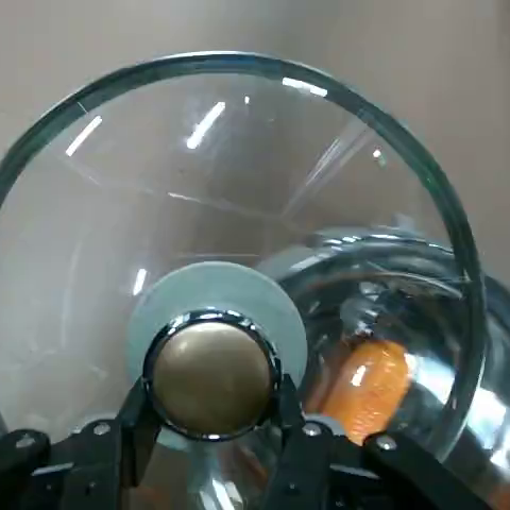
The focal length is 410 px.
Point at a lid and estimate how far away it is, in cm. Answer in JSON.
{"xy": [185, 159], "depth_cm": 36.0}
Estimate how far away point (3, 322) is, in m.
0.32
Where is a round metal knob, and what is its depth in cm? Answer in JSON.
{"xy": [210, 379], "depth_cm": 13.1}
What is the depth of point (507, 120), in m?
0.38
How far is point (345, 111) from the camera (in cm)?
19.0
